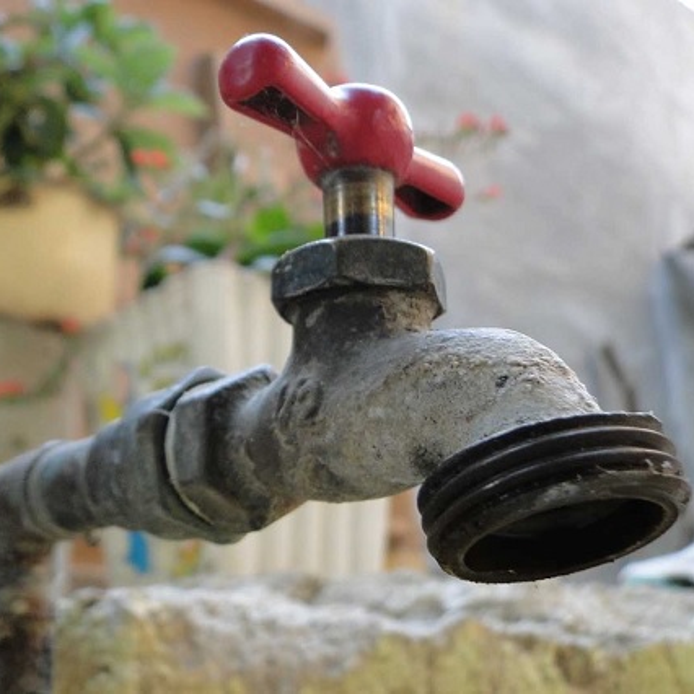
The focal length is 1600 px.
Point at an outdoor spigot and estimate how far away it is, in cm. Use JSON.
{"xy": [409, 373], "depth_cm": 24.1}
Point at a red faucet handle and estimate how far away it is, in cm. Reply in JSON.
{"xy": [336, 122], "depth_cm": 25.6}
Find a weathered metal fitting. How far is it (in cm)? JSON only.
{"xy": [357, 269], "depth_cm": 25.3}
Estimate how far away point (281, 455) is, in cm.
25.6
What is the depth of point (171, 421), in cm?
27.3
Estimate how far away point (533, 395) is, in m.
0.229
